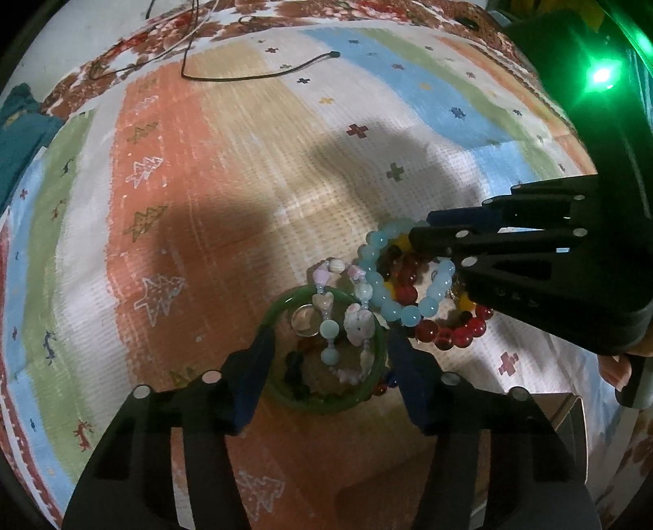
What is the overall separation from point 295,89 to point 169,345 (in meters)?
0.265

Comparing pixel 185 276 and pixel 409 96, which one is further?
pixel 409 96

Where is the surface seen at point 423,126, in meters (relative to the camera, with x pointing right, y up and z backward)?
(0.093, 0.143, -0.210)

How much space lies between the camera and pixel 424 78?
0.257m

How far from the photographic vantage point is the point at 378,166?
0.604ft

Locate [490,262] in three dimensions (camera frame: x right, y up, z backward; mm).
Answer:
(64, 3, -86)

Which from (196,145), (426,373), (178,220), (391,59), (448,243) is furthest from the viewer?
(391,59)

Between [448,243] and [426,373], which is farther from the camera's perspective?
[448,243]

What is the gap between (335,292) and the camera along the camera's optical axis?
0.474 ft

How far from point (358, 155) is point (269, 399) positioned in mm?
185

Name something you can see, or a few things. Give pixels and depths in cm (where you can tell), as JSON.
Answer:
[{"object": "pink shell bracelet", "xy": [359, 326]}, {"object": "striped cloth", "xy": [212, 171], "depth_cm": 17.3}, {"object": "small ring", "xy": [304, 320]}, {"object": "green bangle", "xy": [285, 401]}, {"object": "black cable", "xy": [261, 75]}]

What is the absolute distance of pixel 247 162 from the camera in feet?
0.586

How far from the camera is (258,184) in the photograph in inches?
6.75

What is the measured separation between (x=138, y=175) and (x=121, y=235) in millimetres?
64

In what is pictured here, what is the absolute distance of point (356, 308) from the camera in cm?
13.6

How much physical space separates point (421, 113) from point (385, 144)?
8.3 centimetres

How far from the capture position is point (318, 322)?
14.4cm

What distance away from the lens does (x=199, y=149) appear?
7.12 inches
